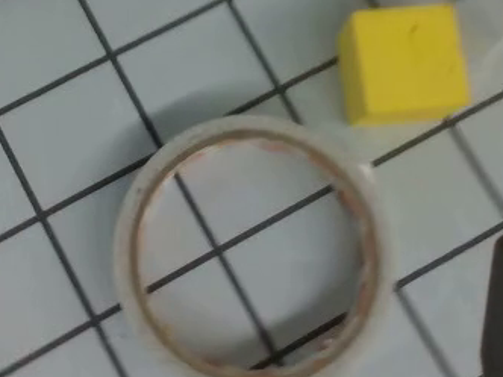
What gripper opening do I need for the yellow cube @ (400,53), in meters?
Roughly 0.043 meters
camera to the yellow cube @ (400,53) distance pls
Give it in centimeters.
Roughly 31.1 centimeters
